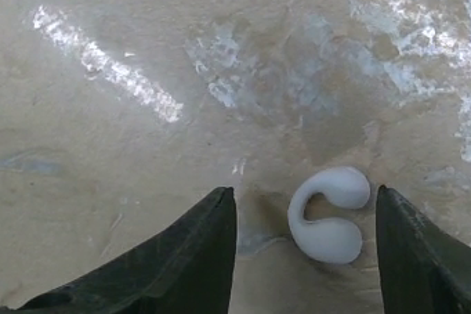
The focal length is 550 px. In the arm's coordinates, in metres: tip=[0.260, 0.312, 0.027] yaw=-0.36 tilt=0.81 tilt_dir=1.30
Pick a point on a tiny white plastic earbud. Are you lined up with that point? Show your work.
Tiny white plastic earbud: at (330, 239)
Spot straight below the gripper: (309, 190)
Error right in the picture ≈ 0.007 m
Error up in the picture ≈ -0.013 m
Picture right, in the arm's axes = (cos(yaw), sin(yaw)) = (cos(-0.36), sin(-0.36)) = (0.936, -0.352)
Picture up, in the arm's axes = (-sin(yaw), cos(yaw)) = (0.352, 0.936)
Move = error right × picture right + error up × picture up = 0.007 × (0.936, -0.352) + (-0.013) × (0.352, 0.936) = (0.002, -0.015) m
Goal = tip + move = (0.260, 0.312) + (0.002, -0.015) = (0.262, 0.297) m
Distance to move = √(0.002² + (-0.015)²) = 0.015 m
Lined up (within 0.02 m)? 0.015 < 0.02, so yes
